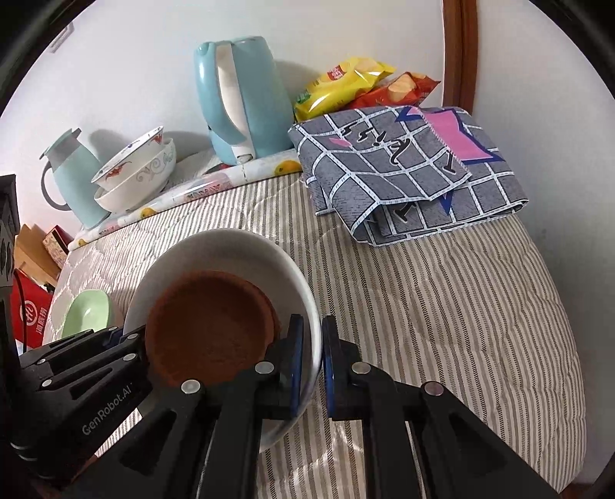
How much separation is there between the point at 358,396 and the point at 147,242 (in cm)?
36.0

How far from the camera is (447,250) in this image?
215 mm

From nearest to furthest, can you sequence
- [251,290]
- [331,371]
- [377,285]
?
[331,371] → [251,290] → [377,285]

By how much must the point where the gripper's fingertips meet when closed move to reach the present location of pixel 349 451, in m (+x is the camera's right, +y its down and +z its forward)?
(0.027, 0.105, 0.004)

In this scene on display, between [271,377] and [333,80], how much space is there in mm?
414

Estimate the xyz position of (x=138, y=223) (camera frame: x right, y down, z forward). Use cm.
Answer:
(-30.9, -6.6, 33.4)

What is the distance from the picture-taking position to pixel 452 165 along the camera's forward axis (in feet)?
0.74

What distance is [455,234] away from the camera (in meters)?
0.22

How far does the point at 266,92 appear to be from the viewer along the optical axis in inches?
10.54

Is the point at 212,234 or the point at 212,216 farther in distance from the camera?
the point at 212,216

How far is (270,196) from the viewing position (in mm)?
299

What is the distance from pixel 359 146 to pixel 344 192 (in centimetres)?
9.0

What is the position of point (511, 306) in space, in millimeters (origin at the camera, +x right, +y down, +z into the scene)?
(195, 44, 168)

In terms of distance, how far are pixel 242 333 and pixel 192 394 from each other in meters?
0.06

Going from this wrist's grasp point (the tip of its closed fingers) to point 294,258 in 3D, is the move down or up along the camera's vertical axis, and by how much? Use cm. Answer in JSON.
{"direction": "up", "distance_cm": 3.9}

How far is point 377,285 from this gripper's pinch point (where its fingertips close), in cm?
9.9

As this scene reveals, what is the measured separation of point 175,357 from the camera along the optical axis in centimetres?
10.2

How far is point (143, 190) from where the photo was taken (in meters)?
0.31

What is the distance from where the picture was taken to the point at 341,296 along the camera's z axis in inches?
8.14

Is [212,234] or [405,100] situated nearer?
[212,234]

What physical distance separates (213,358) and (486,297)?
0.756 ft

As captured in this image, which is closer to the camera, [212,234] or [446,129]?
[212,234]

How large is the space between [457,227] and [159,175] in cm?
44.8

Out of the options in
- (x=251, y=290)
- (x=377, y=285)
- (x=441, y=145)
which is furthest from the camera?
(x=441, y=145)

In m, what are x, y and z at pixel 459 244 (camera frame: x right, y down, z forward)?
(0.158, -0.018, 0.219)

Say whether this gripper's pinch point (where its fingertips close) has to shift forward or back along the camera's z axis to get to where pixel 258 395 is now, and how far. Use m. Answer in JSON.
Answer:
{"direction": "back", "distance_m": 0.062}

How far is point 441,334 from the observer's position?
172mm
